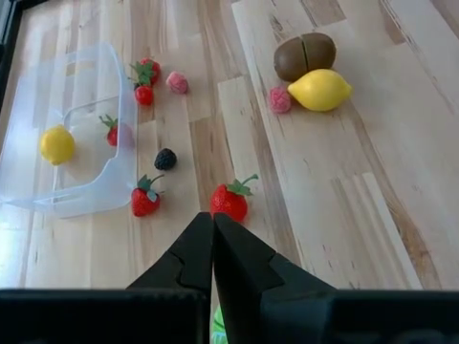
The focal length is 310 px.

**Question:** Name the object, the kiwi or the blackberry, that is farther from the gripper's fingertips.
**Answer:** the kiwi

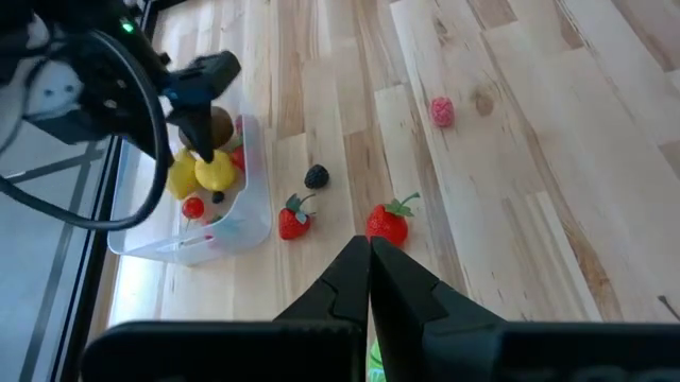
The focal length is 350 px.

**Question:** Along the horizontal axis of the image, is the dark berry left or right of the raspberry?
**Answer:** left

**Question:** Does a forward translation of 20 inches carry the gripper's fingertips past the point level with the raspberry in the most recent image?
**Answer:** yes

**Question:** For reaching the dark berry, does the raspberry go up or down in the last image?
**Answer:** down

